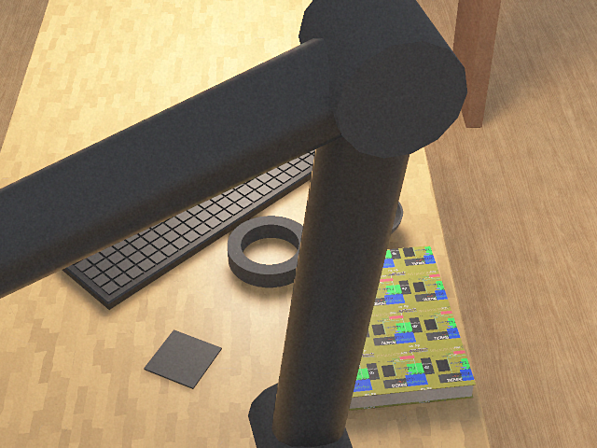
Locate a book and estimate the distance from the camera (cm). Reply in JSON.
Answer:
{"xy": [411, 338], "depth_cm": 111.8}

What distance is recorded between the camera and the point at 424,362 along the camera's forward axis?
1091 millimetres

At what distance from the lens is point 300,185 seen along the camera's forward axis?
1.363m

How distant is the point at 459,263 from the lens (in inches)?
83.72

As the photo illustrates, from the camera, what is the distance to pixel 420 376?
42.35 inches

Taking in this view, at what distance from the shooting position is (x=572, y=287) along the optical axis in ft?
6.793

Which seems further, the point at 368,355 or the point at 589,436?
the point at 589,436

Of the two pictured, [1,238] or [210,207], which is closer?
[1,238]

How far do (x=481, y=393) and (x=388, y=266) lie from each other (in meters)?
0.746

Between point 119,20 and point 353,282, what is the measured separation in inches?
44.82

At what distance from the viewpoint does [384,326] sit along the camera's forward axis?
3.715 ft

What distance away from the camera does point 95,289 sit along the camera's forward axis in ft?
3.920

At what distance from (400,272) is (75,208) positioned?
0.650 meters

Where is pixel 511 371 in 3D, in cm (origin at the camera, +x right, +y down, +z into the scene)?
(42.3, 29.2, 189.8)

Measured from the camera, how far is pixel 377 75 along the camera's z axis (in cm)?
58.3

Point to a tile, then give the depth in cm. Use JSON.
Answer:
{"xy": [183, 358], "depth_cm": 112.5}

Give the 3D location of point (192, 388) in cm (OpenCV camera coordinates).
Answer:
(-12.1, 18.9, 109.4)

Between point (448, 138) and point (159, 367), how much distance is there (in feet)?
4.966
